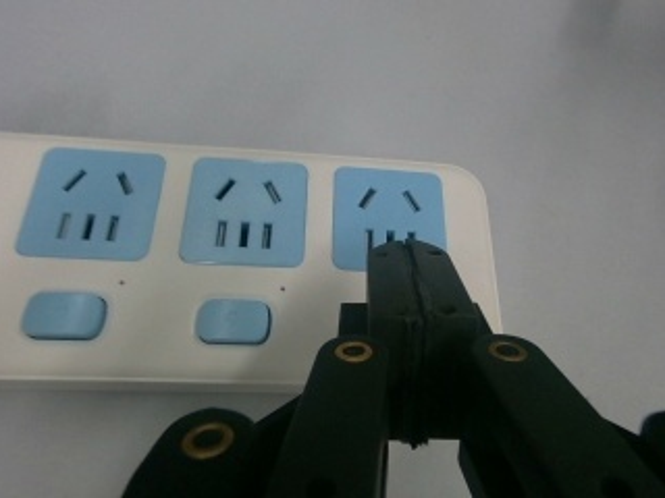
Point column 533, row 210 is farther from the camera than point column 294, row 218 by 41 millimetres.
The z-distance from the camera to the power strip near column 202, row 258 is 127 millimetres.
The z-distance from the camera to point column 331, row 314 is 123 millimetres.
